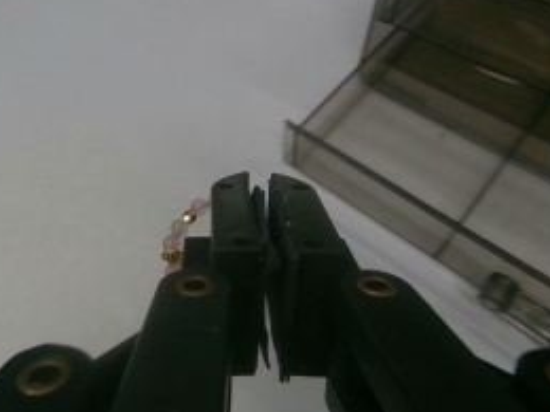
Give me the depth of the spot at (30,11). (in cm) 28.0 cm
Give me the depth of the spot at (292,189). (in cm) 10.1 cm
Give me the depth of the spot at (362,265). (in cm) 19.7 cm
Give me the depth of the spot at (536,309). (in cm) 17.6 cm
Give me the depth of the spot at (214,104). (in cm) 24.1 cm
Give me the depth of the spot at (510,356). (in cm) 18.1 cm
